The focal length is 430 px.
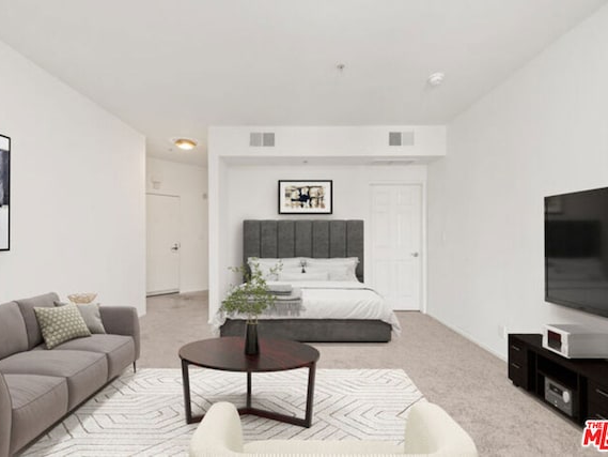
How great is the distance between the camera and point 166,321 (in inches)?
231

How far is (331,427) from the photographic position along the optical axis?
2719 mm

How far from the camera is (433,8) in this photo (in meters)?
2.90

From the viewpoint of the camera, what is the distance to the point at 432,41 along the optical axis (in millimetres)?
3383

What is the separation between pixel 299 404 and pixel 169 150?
17.7 feet

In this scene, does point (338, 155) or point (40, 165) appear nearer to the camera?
point (40, 165)

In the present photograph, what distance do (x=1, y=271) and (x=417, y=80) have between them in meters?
4.03

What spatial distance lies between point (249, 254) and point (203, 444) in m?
5.41

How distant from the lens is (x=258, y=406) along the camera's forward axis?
302 cm

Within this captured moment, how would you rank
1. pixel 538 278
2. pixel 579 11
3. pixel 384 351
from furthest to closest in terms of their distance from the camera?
pixel 384 351
pixel 538 278
pixel 579 11

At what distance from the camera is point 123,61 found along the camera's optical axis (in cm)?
372

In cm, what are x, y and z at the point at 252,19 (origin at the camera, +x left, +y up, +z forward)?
(36, 146, 303)

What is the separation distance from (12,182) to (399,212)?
511 centimetres

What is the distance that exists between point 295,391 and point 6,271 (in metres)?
2.51

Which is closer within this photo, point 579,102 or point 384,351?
point 579,102

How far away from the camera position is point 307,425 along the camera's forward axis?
106 inches

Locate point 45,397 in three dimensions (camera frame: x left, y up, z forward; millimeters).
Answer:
(1391, -908, 2293)

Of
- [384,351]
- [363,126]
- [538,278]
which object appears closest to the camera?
[538,278]

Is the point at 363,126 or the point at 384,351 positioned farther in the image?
the point at 363,126

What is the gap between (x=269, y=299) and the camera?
3714mm

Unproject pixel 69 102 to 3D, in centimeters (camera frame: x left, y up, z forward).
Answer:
(238, 128, 435)

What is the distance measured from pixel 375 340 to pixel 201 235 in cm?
507

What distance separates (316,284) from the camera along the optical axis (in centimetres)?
554
